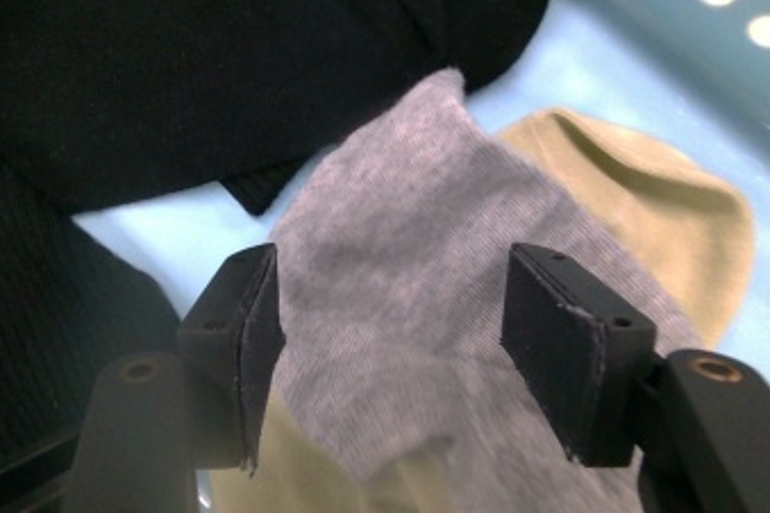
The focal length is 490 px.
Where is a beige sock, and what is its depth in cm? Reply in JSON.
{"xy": [664, 207], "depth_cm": 11.9}
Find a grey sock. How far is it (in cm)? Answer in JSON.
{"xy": [403, 287], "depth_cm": 9.5}
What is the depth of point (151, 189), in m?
0.138
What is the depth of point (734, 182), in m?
0.124
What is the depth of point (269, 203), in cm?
13.4
